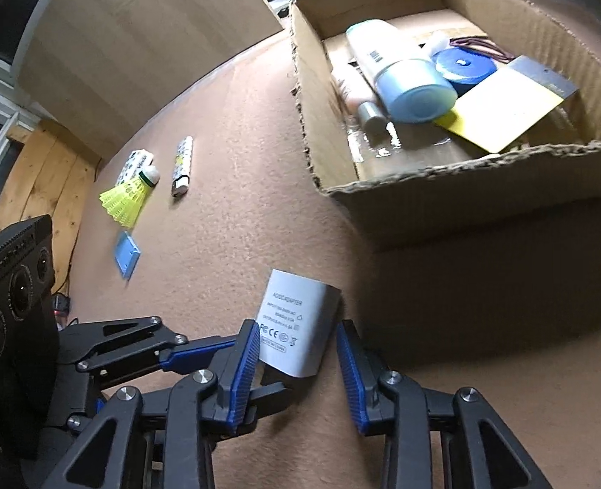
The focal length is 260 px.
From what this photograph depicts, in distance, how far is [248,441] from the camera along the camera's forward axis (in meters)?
0.13

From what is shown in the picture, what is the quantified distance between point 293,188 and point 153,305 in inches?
6.52

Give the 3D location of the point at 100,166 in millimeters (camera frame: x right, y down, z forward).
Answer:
(-548, -219, 544)

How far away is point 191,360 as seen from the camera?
110 millimetres

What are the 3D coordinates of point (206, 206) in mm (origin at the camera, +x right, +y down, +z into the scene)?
(-80, -33, 214)

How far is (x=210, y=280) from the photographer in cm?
18.2

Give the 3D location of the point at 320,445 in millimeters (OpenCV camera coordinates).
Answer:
(10, 106, 108)

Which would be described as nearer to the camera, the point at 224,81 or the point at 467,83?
the point at 467,83

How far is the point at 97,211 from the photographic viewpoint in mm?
426

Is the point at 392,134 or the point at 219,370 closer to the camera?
the point at 219,370

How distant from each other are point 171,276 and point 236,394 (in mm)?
168

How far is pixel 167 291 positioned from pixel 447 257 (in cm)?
21.2

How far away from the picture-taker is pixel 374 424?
0.200 feet

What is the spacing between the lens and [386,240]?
11.6 cm

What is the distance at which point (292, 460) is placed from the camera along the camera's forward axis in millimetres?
111

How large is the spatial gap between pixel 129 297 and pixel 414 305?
27.5 cm

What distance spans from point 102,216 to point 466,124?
0.54 meters

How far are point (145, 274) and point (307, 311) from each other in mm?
203

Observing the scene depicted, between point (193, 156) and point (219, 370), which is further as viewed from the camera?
point (193, 156)

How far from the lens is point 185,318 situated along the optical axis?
18.4cm

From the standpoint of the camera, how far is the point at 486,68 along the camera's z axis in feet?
0.35

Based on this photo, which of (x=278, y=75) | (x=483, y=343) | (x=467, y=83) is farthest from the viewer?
(x=278, y=75)

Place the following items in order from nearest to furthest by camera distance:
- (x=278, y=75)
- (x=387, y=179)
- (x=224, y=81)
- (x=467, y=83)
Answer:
(x=387, y=179) < (x=467, y=83) < (x=278, y=75) < (x=224, y=81)
